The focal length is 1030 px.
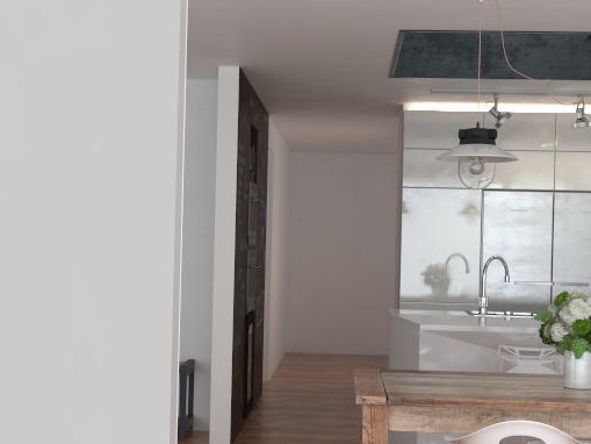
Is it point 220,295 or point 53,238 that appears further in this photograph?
point 220,295

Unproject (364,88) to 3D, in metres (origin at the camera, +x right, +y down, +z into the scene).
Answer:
(0.51, -0.98, 7.65)

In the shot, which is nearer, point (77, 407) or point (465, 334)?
point (77, 407)

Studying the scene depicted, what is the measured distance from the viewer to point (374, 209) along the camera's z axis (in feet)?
42.2

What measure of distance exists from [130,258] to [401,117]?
653cm

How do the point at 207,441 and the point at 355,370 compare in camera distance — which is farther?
the point at 207,441

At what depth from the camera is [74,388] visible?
7.70 feet

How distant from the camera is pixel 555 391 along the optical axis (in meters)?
4.46

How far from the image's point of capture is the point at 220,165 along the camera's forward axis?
22.3 feet

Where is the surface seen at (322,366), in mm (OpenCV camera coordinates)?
(296, 1607, 11415)

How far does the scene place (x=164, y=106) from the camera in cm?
235

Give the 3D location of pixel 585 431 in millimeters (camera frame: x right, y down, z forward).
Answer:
(1174, 848, 4161)

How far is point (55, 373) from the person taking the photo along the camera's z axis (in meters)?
2.35

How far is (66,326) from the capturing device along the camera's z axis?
2350 millimetres

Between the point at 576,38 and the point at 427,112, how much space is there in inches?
61.3

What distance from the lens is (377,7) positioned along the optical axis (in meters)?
5.06

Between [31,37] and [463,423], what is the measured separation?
2551 mm

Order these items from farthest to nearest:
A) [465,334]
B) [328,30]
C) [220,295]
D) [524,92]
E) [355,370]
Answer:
[524,92] > [220,295] > [465,334] > [328,30] > [355,370]

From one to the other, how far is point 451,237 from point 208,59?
2693mm

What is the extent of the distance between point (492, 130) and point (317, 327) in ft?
27.7

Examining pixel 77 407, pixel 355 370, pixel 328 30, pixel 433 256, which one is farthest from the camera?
pixel 433 256

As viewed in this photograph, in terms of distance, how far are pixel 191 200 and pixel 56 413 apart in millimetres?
5055

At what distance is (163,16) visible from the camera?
236 cm
